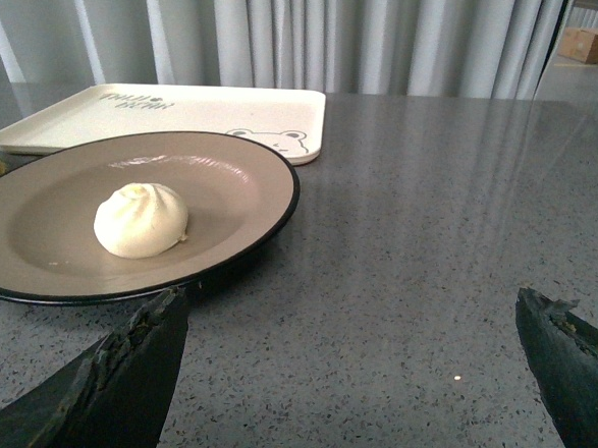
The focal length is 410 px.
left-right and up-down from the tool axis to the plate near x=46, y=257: left 17.6 centimetres / down 8.5 centimetres
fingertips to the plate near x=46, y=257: 23.4 centimetres
